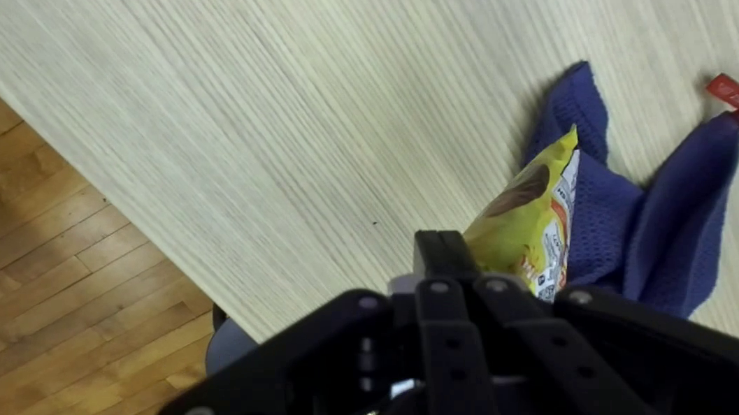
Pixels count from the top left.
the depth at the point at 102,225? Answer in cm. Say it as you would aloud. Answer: one hundred eleven centimetres
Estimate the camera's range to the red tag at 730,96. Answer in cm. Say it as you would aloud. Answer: thirty-four centimetres
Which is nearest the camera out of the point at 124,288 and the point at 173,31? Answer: the point at 173,31
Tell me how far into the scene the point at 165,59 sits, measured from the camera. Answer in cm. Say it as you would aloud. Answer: thirty centimetres
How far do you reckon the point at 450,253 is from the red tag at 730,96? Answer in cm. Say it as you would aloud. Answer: twenty-nine centimetres
